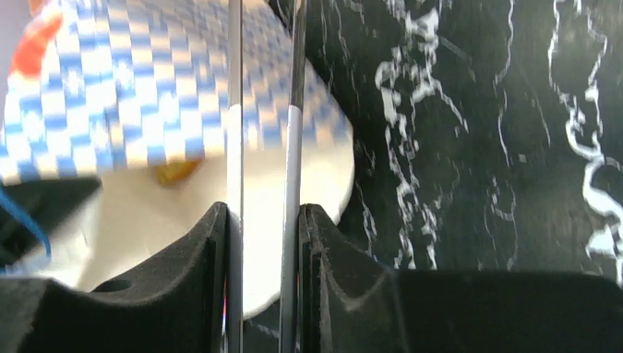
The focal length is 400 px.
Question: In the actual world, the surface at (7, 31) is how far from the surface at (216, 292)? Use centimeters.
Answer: 74.8 cm

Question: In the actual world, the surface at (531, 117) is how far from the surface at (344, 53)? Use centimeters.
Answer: 16.4 cm

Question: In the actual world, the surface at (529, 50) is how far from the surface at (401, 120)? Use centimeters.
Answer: 10.6 cm

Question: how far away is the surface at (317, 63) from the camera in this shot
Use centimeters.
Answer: 38.8 cm

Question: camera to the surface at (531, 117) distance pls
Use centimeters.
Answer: 28.6 cm

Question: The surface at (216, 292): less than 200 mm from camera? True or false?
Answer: True

